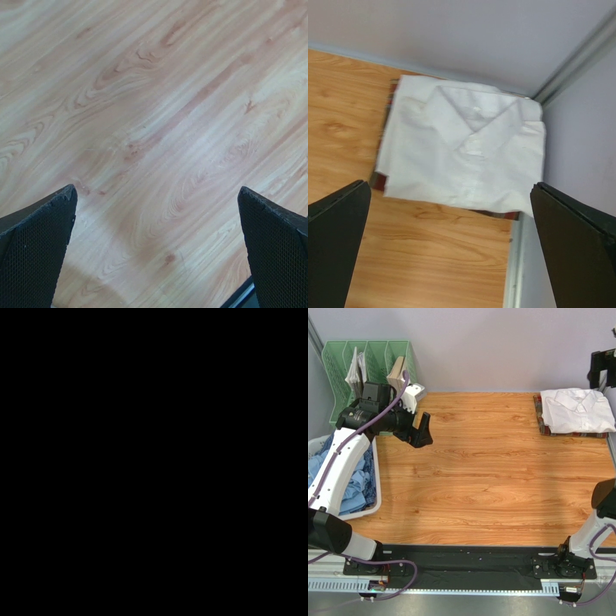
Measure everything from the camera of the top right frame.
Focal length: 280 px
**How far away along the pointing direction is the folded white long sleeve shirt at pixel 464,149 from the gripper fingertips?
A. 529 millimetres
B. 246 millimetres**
B

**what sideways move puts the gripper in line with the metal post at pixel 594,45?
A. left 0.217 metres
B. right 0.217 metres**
B

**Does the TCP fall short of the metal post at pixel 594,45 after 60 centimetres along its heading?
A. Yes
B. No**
B

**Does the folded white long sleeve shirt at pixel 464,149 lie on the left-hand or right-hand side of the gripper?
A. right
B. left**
A

